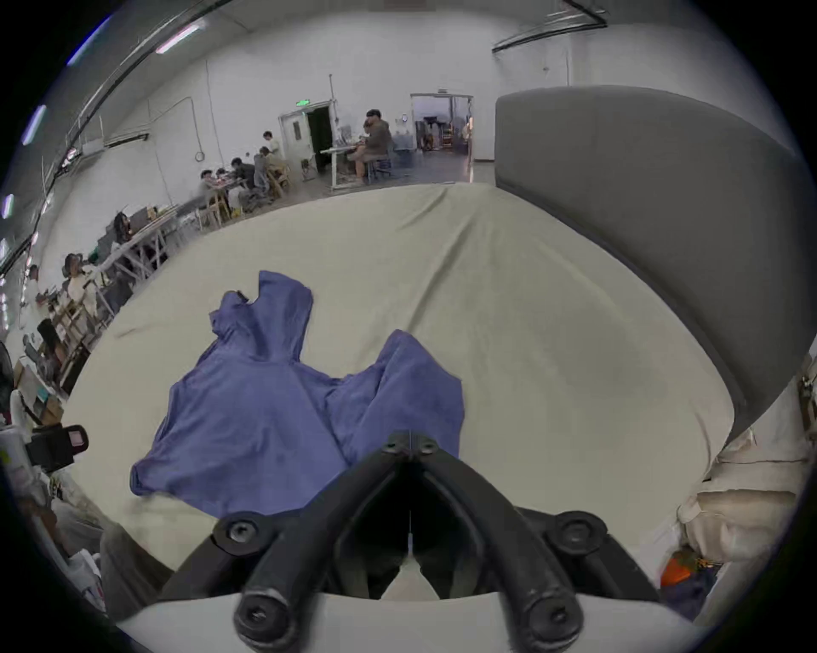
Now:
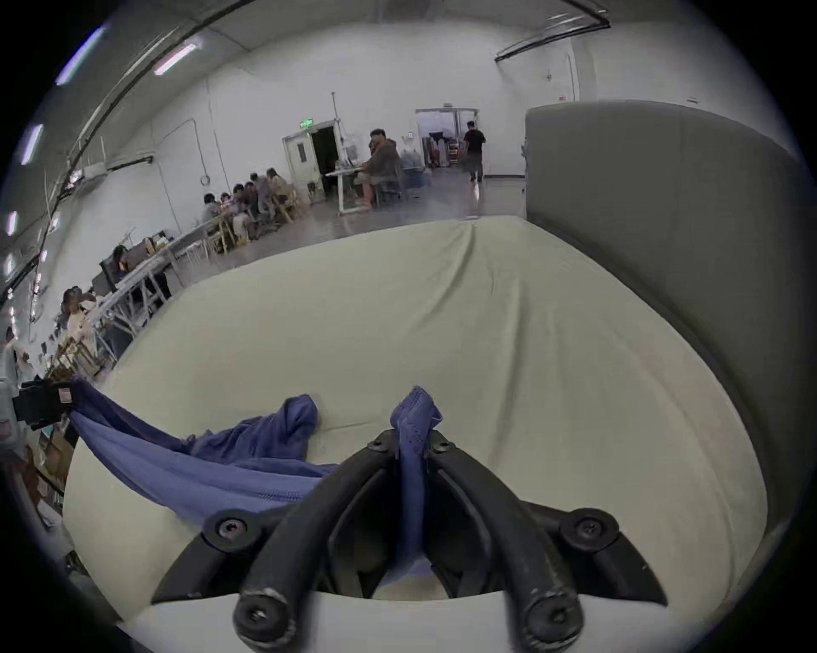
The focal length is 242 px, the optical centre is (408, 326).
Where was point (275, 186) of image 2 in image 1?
[269, 162]
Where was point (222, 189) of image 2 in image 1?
[217, 165]
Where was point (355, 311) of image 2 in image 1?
[353, 228]
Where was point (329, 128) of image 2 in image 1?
[325, 108]
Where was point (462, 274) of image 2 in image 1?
[431, 210]
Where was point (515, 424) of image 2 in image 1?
[454, 267]
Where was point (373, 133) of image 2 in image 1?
[368, 113]
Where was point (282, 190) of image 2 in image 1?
[276, 166]
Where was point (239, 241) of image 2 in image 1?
[233, 213]
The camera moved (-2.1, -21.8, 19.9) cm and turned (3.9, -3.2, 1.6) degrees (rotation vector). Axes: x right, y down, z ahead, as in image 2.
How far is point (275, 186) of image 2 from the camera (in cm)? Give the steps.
Same point in image 1: (269, 162)
Lens distortion: too large to triangulate
Estimated depth ≈ 384.9 cm
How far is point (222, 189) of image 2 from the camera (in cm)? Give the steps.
Same point in image 1: (217, 165)
Lens distortion: too large to triangulate
Estimated depth ≈ 479.0 cm
